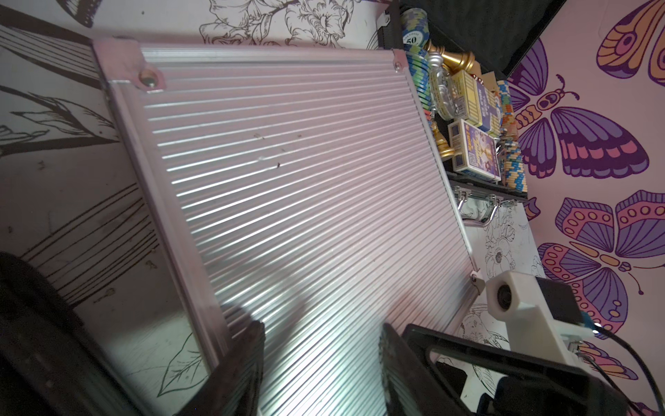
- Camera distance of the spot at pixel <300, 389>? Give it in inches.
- about 4.0 in
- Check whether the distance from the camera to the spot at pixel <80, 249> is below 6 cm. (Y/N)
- N
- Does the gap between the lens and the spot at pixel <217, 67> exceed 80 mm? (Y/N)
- Y
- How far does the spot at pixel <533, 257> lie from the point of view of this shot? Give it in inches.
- about 17.4 in
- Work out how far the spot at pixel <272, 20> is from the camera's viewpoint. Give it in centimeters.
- about 20.6 cm
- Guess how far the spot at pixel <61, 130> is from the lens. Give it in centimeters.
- about 12.0 cm
